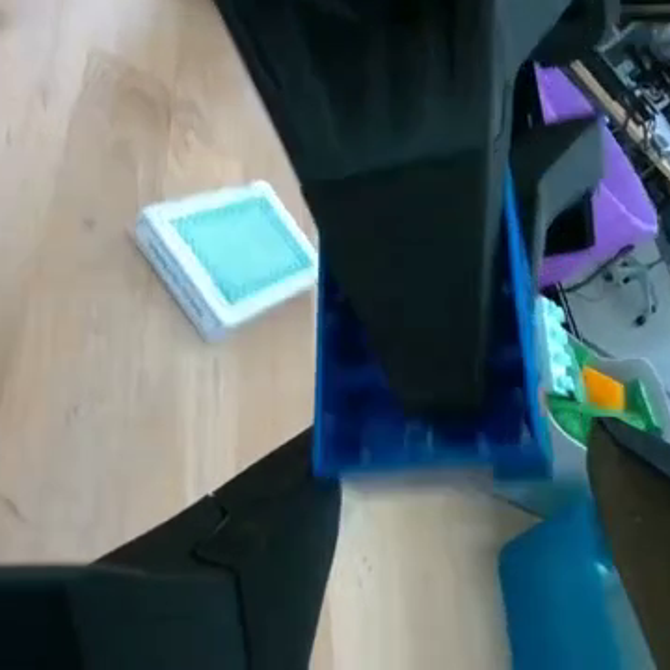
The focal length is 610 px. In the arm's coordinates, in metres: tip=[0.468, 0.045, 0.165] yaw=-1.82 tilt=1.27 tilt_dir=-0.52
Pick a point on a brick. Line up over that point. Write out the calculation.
Brick: at (382, 440)
Spot straight below the gripper: (111, 665)
Gap right in the picture ≈ -0.023 m, after correcting for the viewing angle (in raw pixels, the point is right of the landing spot)
Gap up in the picture ≈ -0.013 m, after correcting for the viewing angle (in raw pixels, the point is above the landing spot)
Picture right, in the arm's axes = (cos(yaw), sin(yaw)) = (cos(-1.82), sin(-1.82)) = (-0.247, -0.969)
Picture up, in the arm's axes = (-sin(yaw), cos(yaw)) = (0.969, -0.247)
Move = gap right × picture right + gap up × picture up = -0.023 × (-0.247, -0.969) + (-0.013) × (0.969, -0.247) = (-0.007, 0.025) m
New position = tip + move = (0.468, 0.045) + (-0.007, 0.025) = (0.461, 0.070) m
Length of the move = √((-0.007)² + 0.025²) = 0.026 m
Lined up before the move (within 0.02 m)? 0.026 ≥ 0.02, so no
